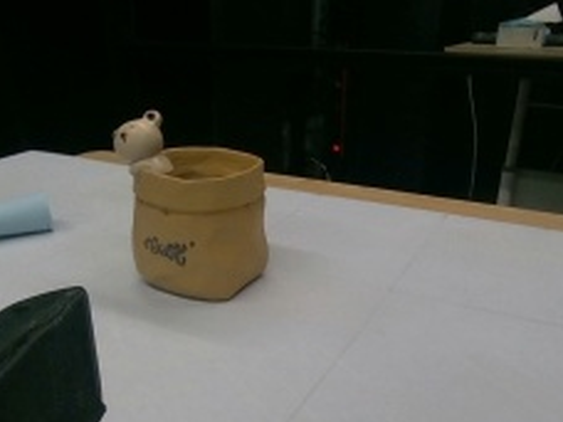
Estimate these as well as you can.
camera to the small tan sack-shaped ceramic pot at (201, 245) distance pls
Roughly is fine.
Its depth is about 30 centimetres.
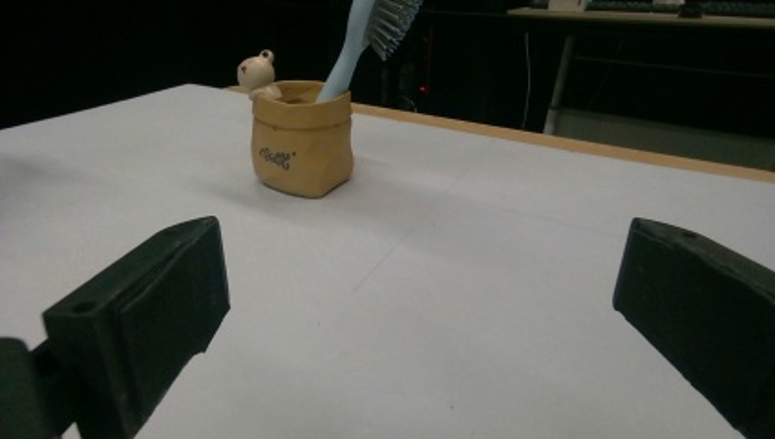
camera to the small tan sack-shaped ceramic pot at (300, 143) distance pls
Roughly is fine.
Its depth is about 29 centimetres.
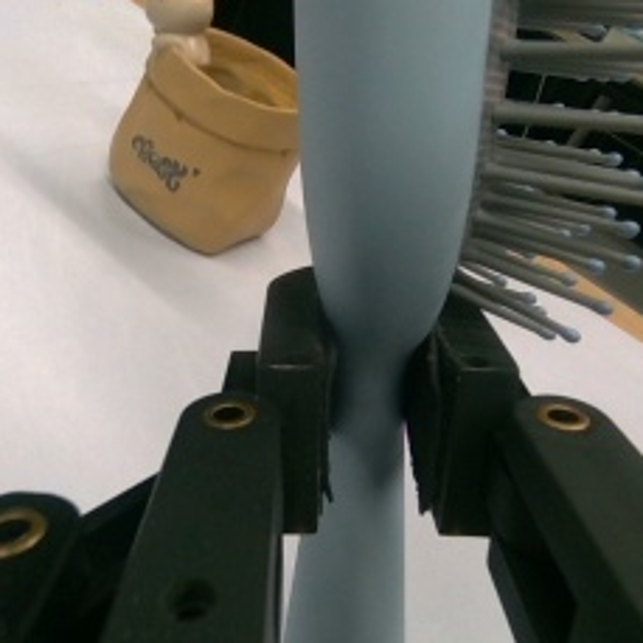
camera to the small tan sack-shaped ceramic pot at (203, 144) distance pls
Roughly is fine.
Its depth is about 25 centimetres.
